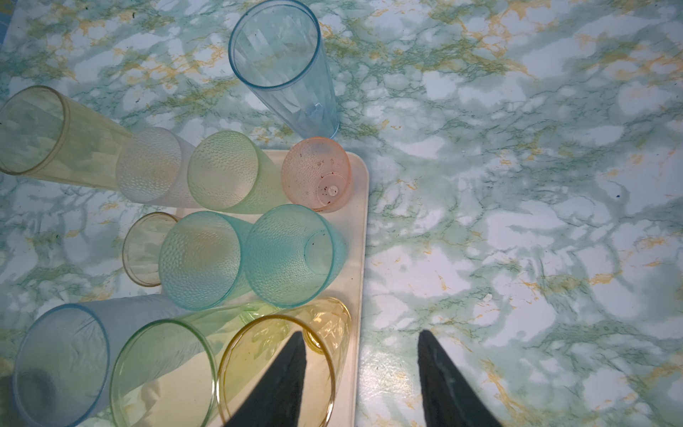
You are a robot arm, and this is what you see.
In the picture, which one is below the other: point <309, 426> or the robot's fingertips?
In the picture, point <309, 426> is below the robot's fingertips.

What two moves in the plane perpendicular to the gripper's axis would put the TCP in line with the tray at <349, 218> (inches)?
Aligning the claw with the tray at <349, 218> in the end effector's frame takes 0.4 in to the left and 2.6 in down.

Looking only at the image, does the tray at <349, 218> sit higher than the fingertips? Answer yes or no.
Yes.

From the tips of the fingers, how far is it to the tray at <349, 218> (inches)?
I'd put it at 8.7 in.

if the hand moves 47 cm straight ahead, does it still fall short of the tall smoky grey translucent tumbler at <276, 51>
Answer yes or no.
no

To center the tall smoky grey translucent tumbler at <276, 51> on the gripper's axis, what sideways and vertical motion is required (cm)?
You'd move 8.3 cm to the left and 11.1 cm up.

